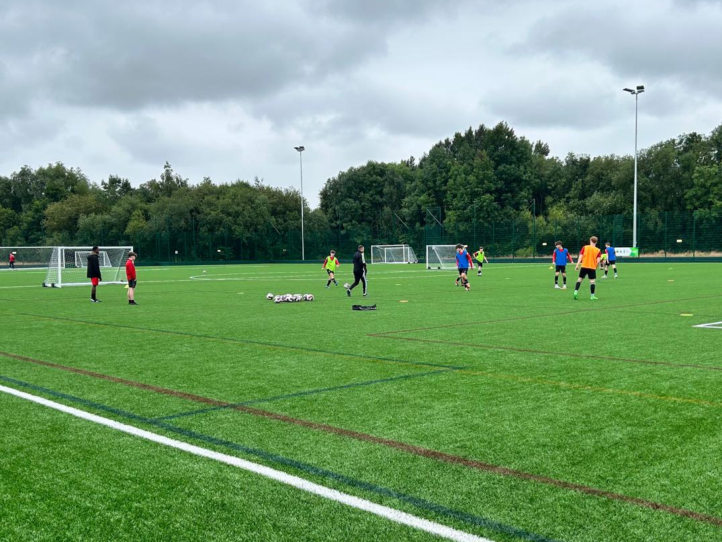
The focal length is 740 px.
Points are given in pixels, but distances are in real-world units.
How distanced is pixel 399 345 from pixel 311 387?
3.98 metres

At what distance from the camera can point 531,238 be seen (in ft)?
217

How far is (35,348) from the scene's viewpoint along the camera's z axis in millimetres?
12534

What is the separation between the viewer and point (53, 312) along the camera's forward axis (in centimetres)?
2037

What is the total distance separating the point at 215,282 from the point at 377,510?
34163 mm

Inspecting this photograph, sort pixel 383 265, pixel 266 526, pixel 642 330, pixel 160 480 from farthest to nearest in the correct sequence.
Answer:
pixel 383 265, pixel 642 330, pixel 160 480, pixel 266 526

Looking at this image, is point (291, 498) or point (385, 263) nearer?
point (291, 498)

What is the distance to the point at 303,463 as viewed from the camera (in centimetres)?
559

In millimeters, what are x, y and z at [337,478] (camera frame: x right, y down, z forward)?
(-169, 1486, 5217)

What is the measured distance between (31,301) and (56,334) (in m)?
11.2

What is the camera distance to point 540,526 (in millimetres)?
4318

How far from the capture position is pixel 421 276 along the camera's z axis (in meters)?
42.5

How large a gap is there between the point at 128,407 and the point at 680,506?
5.40 meters

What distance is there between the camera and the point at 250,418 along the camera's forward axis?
281 inches

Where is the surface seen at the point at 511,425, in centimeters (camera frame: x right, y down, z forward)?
(139, 143, 682)

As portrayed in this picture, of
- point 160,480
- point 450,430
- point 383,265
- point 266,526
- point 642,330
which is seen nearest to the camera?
point 266,526

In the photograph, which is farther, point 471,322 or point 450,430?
point 471,322

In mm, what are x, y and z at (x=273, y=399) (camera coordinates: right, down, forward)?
(-964, 1416, 8057)

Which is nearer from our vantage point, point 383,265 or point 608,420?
point 608,420

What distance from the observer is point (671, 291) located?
2586cm

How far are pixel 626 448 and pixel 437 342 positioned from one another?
22.9 feet

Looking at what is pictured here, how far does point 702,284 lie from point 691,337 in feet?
58.9

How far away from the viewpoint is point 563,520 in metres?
4.42
